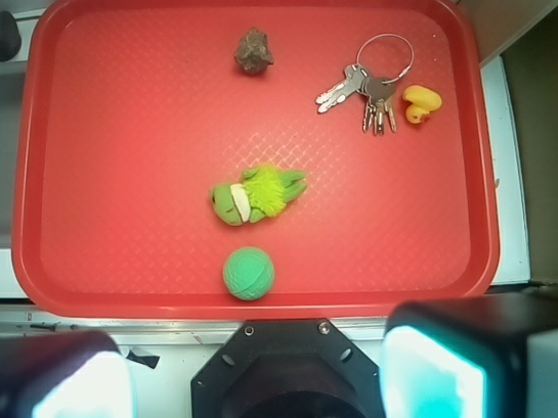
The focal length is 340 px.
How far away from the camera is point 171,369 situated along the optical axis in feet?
0.885

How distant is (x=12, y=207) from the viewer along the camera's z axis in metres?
0.255

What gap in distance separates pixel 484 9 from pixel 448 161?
5.74 inches

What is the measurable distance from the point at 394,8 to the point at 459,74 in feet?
0.290

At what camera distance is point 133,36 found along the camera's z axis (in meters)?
0.297

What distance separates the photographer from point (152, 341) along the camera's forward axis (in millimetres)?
270

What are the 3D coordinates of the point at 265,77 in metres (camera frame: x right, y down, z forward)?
(-0.012, -0.118, 0.303)

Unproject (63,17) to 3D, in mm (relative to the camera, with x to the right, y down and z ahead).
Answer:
(-199, -179, 290)

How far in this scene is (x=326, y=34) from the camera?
12.35 inches

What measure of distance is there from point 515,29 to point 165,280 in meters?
0.361

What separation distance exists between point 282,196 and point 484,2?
26.3cm

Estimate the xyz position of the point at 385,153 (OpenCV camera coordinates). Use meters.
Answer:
(0.095, -0.049, 0.304)

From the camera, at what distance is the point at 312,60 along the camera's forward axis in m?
0.309

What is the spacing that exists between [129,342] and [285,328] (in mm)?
131

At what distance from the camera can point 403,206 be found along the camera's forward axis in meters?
0.300

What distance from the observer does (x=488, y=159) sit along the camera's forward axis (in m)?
0.297

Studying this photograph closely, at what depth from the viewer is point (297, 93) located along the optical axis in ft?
0.996

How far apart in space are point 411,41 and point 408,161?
11.9cm
